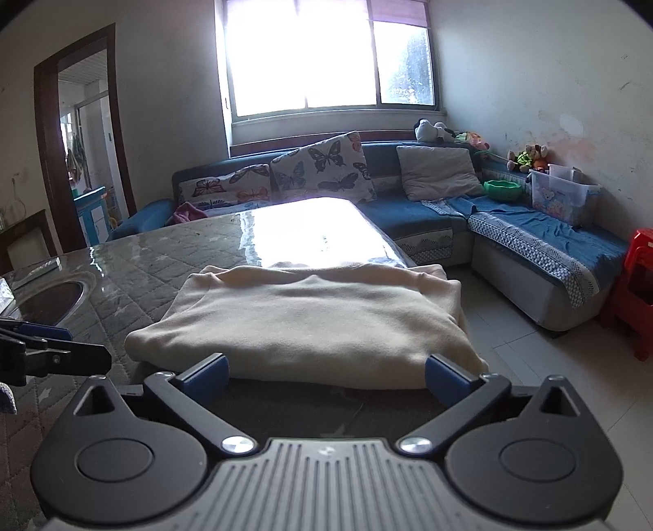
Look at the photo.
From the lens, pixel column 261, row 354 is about 0.20 m away.
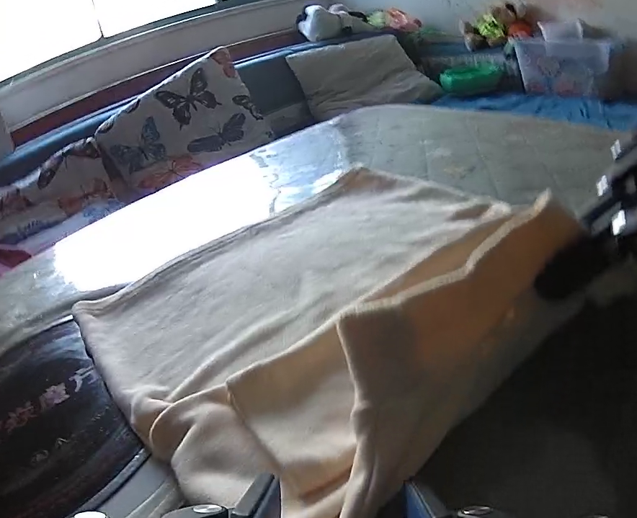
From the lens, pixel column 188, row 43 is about 2.73 m away.
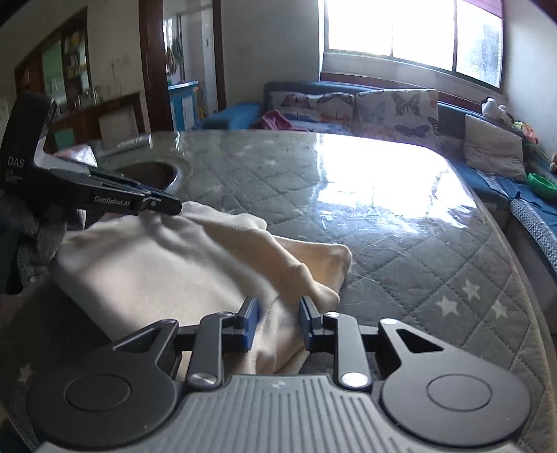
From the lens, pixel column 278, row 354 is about 0.13 m away.
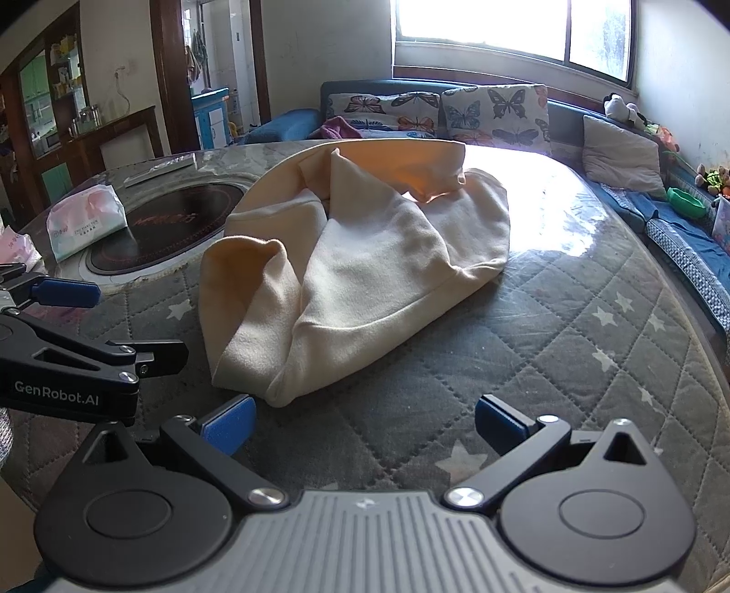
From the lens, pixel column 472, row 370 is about 0.19 m away.
